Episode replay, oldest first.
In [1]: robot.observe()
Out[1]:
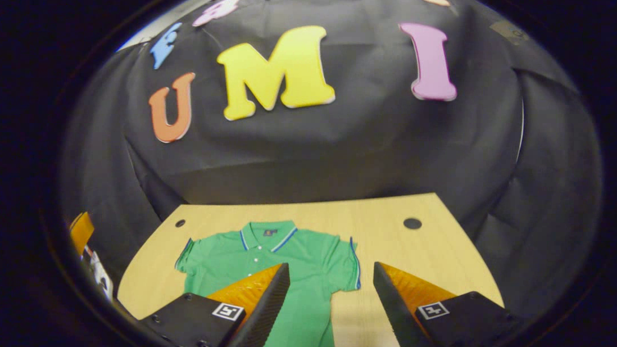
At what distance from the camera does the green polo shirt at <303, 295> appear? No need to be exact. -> 285 mm
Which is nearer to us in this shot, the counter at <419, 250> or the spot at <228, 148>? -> the counter at <419, 250>
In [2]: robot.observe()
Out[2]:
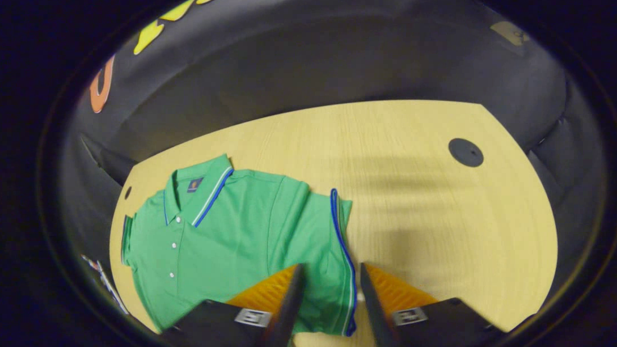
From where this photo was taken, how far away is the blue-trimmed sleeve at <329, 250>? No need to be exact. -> 153 mm
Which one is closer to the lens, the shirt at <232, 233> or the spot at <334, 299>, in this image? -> the spot at <334, 299>
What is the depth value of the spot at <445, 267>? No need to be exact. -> 107 mm
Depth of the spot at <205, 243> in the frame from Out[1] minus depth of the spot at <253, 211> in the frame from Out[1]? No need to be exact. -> -147 mm
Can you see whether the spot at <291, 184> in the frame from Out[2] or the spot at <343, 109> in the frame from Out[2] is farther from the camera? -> the spot at <343, 109> in the frame from Out[2]
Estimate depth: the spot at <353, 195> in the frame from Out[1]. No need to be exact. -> 587 mm
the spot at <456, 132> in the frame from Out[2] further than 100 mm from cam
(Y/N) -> Y
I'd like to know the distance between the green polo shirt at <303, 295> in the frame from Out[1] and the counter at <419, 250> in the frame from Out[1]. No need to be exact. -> 291 mm
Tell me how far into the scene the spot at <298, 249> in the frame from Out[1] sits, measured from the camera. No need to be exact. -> 416 mm
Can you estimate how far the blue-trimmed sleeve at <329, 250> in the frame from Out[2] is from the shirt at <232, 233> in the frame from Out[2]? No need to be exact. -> 108 mm
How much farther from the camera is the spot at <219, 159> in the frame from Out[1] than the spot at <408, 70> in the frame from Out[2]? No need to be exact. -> 369 mm
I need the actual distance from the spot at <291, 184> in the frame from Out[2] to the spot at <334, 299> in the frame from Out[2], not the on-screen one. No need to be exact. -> 144 mm
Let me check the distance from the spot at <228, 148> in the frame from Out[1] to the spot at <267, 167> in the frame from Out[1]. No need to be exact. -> 157 mm
